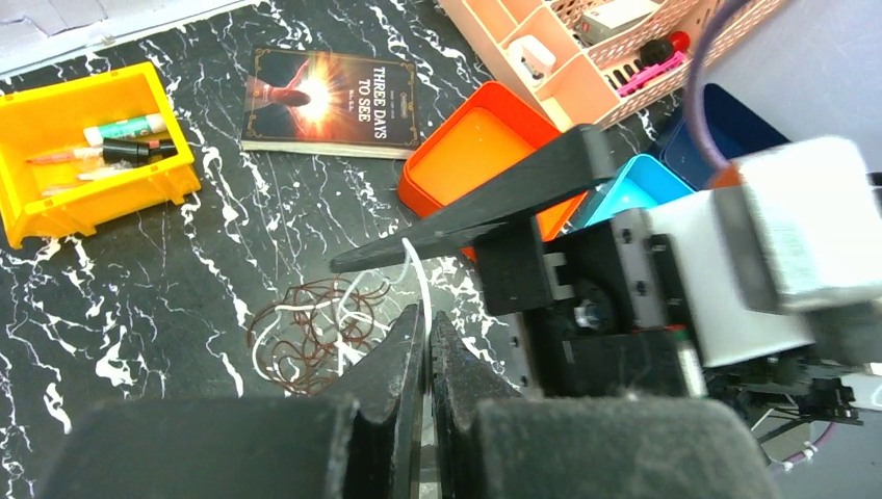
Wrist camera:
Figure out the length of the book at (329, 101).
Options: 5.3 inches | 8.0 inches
8.0 inches
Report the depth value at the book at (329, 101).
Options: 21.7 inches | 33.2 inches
21.7 inches
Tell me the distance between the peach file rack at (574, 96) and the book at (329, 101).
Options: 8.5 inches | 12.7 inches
12.7 inches
